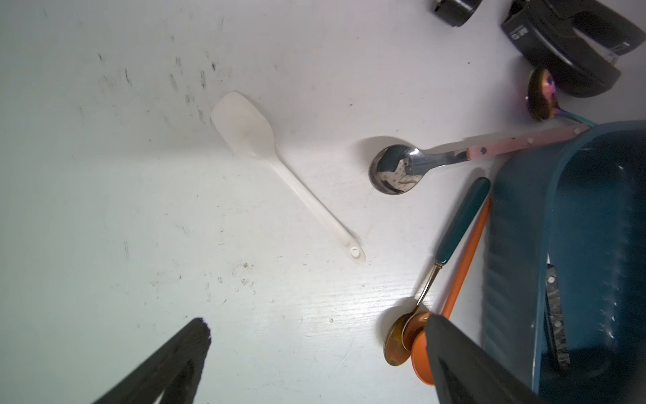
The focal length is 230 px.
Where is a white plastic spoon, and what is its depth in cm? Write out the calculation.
Location: (276, 163)
Edges: (220, 100), (358, 263)
Size in the image = √((358 − 220)² + (263 − 100)²) = 214 px
Physical size ≈ 18.5 cm
Distance = focal length × physical size / size in the image = 230 × 18.5 / 214 = 19.9 cm
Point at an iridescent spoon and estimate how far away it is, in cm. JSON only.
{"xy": [541, 94], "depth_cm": 19.6}
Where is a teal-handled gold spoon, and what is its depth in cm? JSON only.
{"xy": [457, 223], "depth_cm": 21.0}
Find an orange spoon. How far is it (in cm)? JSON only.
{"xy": [468, 260], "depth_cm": 21.8}
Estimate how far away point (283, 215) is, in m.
0.210
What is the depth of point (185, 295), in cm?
21.3
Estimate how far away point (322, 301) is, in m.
0.220
